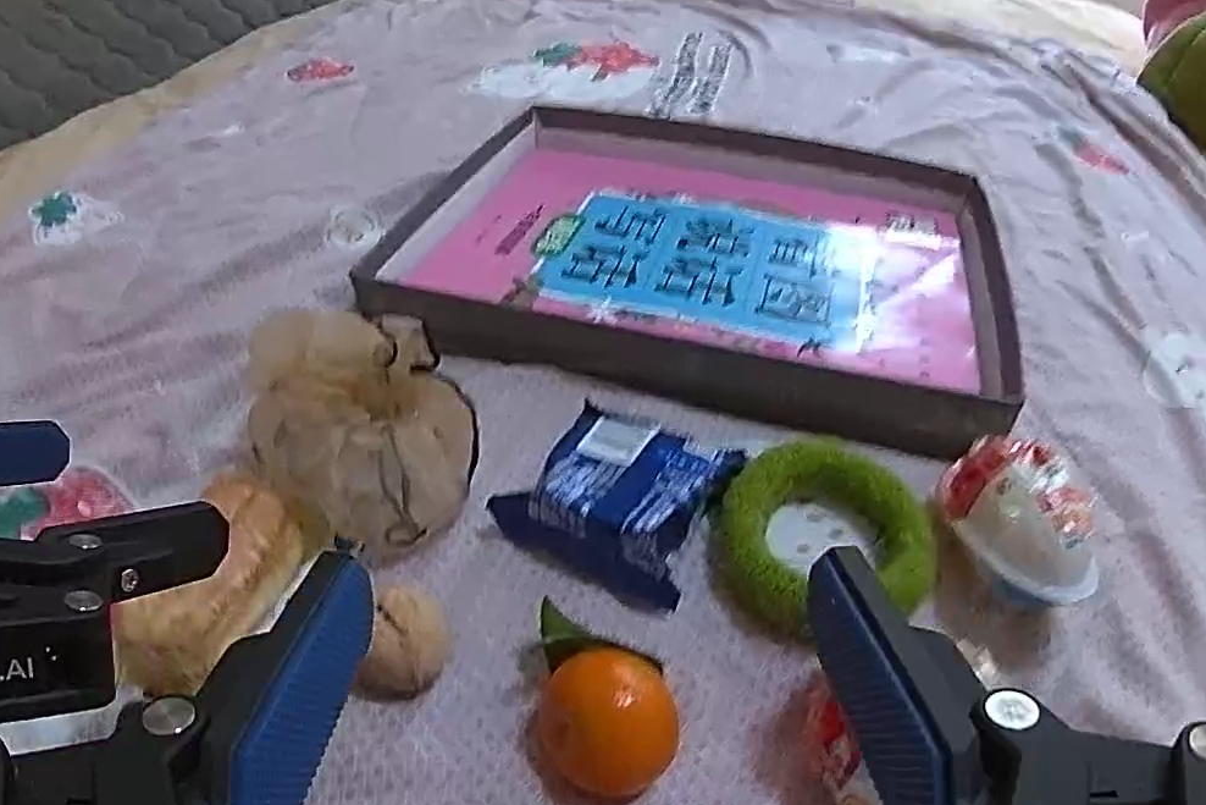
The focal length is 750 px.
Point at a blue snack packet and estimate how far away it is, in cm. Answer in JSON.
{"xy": [618, 494], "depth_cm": 23.1}
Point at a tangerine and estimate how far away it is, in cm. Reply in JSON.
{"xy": [604, 726], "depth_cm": 16.5}
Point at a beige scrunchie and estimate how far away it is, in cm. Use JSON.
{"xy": [368, 439], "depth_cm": 24.3}
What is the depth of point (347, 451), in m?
0.238
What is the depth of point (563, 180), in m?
0.469
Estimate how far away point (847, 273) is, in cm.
38.4
